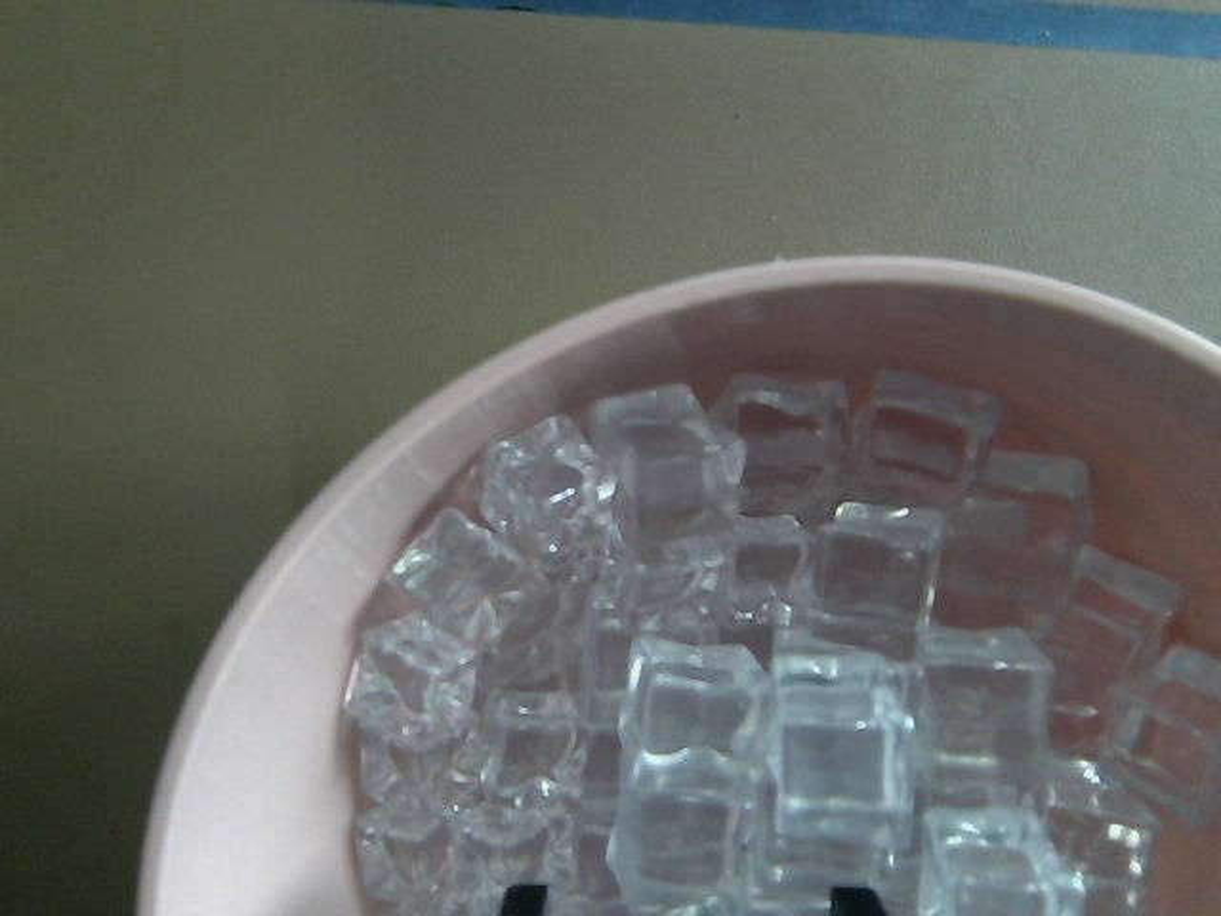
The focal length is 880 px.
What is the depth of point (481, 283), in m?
0.210
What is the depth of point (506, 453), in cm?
15.6
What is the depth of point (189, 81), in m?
0.204
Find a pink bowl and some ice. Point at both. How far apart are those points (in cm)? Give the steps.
Pink bowl: pixel (1103, 382), depth ≈ 13.6 cm
Ice: pixel (790, 424), depth ≈ 16.8 cm
Offset across the image ≈ 4.2 cm
Depth offset = 16.8 - 13.6 = 3.2 cm
Distance = sqrt(offset across the image^2 + depth offset^2) = sqrt(4.2^2 + 3.2^2) = 5.3 cm
